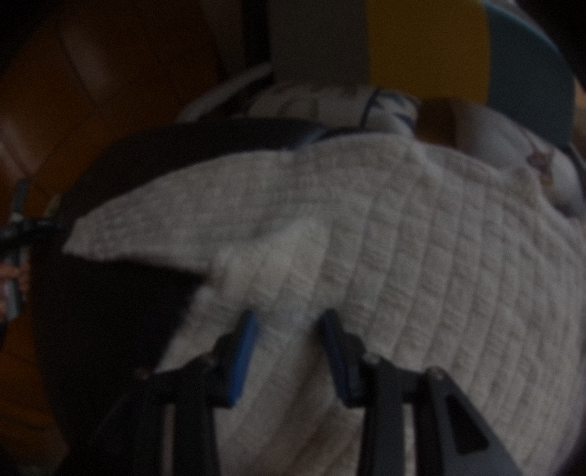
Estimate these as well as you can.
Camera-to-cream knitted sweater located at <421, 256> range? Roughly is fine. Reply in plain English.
0.12 metres or so.
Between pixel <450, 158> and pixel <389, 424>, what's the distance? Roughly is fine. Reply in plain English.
~0.22 metres
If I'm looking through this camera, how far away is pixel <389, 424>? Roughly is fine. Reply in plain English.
It's 0.05 metres away.
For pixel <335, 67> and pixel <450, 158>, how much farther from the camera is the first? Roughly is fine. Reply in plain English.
I'd say 0.38 metres.
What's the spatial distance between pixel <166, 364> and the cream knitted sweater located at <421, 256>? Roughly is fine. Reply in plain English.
0.18 metres
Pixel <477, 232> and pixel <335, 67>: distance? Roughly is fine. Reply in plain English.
Close to 0.73 metres.
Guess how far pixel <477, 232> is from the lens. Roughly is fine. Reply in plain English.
Roughly 0.12 metres from the viewpoint.
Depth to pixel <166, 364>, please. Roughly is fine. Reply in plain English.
It's roughly 0.12 metres from the lens.
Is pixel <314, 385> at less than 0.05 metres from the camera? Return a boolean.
false
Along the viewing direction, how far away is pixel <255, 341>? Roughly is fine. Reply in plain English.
Pixel <255, 341> sits about 0.12 metres away.
